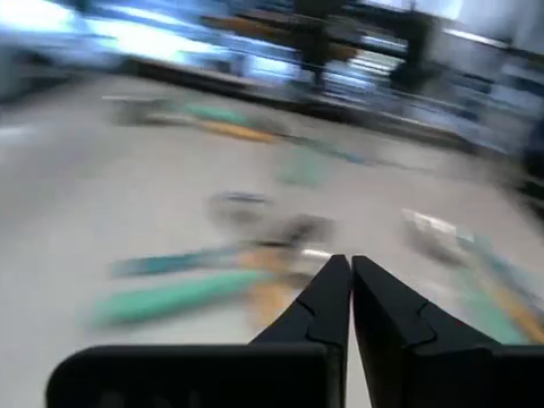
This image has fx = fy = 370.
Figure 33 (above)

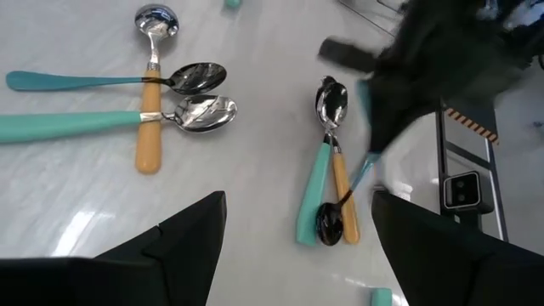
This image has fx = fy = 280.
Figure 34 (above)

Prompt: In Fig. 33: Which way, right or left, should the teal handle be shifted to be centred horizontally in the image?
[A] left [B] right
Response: [B] right

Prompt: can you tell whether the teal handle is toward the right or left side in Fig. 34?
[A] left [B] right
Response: [A] left

